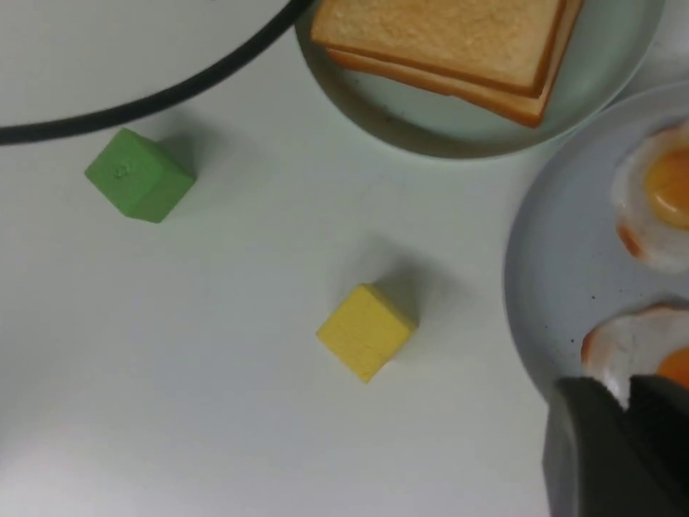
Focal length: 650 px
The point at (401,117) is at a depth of 35.0 cm.
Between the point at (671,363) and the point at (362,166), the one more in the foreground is the point at (671,363).
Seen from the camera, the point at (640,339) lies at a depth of 31.2 cm.
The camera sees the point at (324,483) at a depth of 35.2 cm.
